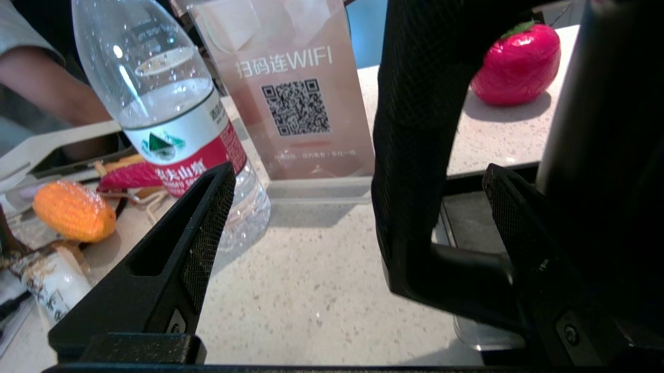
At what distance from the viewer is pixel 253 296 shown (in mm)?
230

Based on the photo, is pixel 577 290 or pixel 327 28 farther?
pixel 327 28

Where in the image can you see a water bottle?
(165, 113)

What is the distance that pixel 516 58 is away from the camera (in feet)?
0.940

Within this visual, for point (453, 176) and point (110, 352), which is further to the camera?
point (453, 176)

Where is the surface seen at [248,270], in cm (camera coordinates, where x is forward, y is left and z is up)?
(24.8, 6.1, -6.0)

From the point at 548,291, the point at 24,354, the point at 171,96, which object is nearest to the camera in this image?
the point at 548,291

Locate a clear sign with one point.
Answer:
[290,88]

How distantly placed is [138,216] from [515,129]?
36.3 cm

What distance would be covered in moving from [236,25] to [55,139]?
54.0 cm

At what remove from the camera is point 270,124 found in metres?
0.267

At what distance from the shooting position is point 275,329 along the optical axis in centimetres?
20.7

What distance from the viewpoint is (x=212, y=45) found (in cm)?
23.1

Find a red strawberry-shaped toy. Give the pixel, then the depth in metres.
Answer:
[518,62], 0.287 metres

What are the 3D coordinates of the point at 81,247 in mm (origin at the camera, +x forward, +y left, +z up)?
(311, 232, -54)

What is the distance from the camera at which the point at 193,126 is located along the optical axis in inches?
7.93

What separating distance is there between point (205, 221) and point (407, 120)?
0.061m

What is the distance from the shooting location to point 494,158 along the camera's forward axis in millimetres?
276

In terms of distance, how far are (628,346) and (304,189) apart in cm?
25.2

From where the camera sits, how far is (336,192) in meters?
0.285
